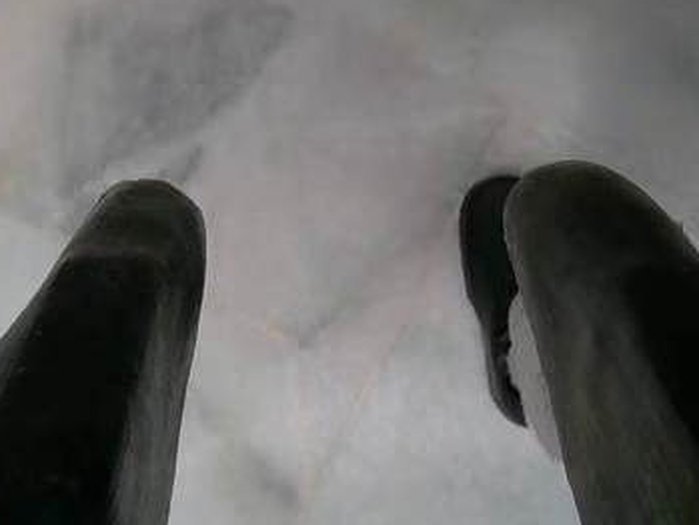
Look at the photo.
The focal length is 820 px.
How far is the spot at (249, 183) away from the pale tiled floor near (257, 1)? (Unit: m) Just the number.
0.143
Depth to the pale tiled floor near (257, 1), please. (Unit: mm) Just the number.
623
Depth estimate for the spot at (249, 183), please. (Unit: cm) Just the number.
64.4
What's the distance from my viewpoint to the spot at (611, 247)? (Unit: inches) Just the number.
3.3
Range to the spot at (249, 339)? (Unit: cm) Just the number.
66.8
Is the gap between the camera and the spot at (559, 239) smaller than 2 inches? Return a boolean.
false
